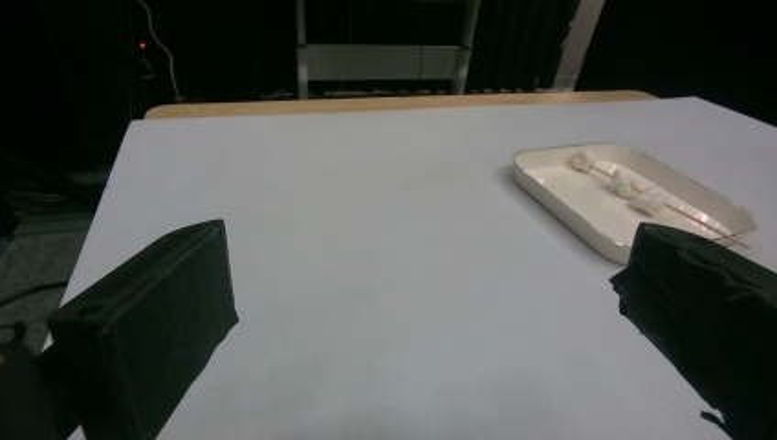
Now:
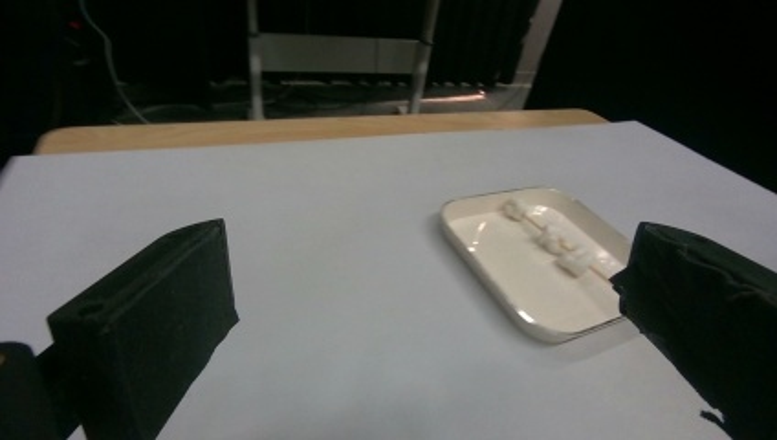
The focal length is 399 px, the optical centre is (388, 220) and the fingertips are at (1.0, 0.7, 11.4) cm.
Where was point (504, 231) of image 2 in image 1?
[576, 180]
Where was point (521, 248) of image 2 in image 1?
[595, 194]
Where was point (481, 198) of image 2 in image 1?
[550, 151]
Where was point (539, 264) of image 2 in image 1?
[615, 206]
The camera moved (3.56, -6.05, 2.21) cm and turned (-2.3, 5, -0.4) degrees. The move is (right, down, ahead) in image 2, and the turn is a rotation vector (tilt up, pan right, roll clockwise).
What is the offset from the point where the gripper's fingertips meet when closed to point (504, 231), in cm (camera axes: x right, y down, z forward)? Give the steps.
Match in image 1: (576, 180)
Lens distortion: small
Corrected for the turn = (576, 180) rotated by (2.3, -5, 0.4) degrees = (536, 167)
Parallax in y = 167 - 231 = -64 px
Pixels from centre = 167 - 220 = -53 px
Depth = (focal length * move down - pixels from centre * move ahead) / parallax = (399 * (-6.05) - (-53) * 2.21) / (-64) = (-2413.95 - (-117.13)) / (-64) = -2296.82 / (-64) = 35.9 cm
Right of the camera = (x - centre x) * depth / focal length = (504 - 388) * 35.9 / 399 = 10.4 cm
Down from the camera = (y - centre y) * depth / focal length = (231 - 220) * 35.9 / 399 = 1.0 cm
Offset = (right, down, depth) - fingertips = (10.4, 1.0, 35.9) - (1.0, 0.7, 11.4) = (9.4, 0.3, 24.5) cm
Would closing now pinch that exact spot? no
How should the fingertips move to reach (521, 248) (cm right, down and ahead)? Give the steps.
Match in image 1: (595, 194)
Lens distortion: small
Corrected for the turn = (595, 194) rotated by (2.3, -5, 0.4) degrees = (553, 180)
Parallax in y = 180 - 248 = -68 px
Pixels from centre = 180 - 220 = -40 px
Depth = (focal length * move down - pixels from centre * move ahead) / parallax = (399 * (-6.05) - (-40) * 2.21) / (-68) = (-2413.95 - (-88.4)) / (-68) = -2325.55 / (-68) = 34.2 cm
Right of the camera = (x - centre x) * depth / focal length = (521 - 388) * 34.2 / 399 = 11.4 cm
Down from the camera = (y - centre y) * depth / focal length = (248 - 220) * 34.2 / 399 = 2.4 cm
Offset = (right, down, depth) - fingertips = (11.4, 2.4, 34.2) - (1.0, 0.7, 11.4) = (10.4, 1.7, 22.8) cm
Would closing now pinch that exact spot? no
